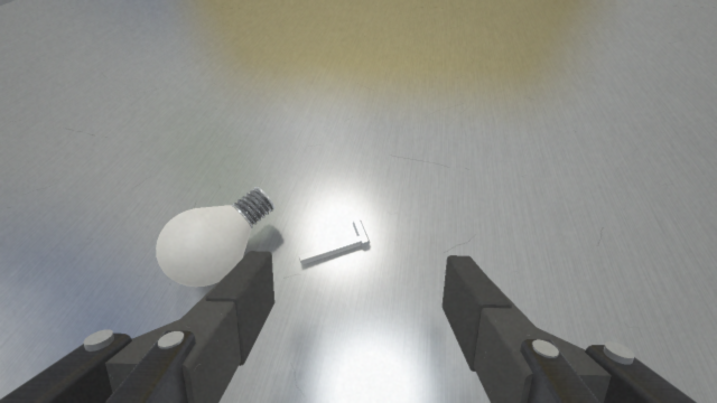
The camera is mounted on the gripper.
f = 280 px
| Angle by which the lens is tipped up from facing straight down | 38 deg |
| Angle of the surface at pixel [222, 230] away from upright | 41 deg |
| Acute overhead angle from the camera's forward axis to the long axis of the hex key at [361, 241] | 76 deg |
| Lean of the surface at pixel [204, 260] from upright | 31 deg |
